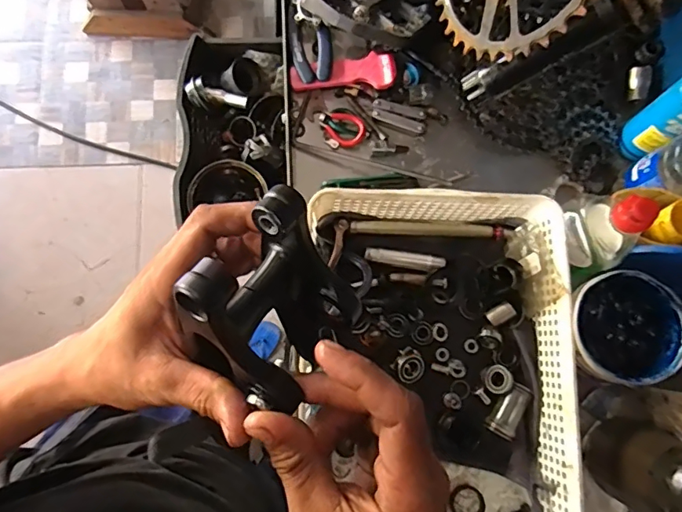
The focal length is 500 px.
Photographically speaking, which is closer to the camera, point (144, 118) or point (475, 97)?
point (475, 97)

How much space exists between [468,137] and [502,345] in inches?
9.20

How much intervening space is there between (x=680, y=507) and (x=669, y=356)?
5.47 inches

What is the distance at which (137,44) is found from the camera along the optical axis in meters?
1.502

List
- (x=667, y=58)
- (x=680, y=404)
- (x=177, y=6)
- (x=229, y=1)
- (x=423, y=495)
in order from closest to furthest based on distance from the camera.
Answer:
(x=423, y=495)
(x=680, y=404)
(x=667, y=58)
(x=177, y=6)
(x=229, y=1)

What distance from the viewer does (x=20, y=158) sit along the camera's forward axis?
1.409 m

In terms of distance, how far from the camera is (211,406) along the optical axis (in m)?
0.245

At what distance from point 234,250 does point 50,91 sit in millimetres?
1487

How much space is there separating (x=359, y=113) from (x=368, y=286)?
0.680ft

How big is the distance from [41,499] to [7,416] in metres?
0.075

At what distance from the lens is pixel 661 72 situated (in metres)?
0.568

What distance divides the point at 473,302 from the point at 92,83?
1399mm

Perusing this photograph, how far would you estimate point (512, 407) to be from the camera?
0.507 meters

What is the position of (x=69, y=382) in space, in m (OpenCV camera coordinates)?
(-0.155, 0.072, 0.280)

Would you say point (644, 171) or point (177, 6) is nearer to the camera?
point (644, 171)

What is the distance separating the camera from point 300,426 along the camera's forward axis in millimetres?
234

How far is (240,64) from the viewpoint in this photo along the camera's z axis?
0.632 m

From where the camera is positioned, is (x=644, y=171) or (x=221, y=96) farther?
(x=221, y=96)

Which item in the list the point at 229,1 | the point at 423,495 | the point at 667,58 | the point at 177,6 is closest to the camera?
the point at 423,495

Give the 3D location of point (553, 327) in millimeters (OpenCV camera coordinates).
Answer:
(205, 69, 485)

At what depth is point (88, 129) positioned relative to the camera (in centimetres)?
141.9

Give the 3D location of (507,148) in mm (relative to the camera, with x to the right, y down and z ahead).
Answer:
(192, -124, 579)

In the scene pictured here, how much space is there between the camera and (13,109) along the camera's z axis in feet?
4.671
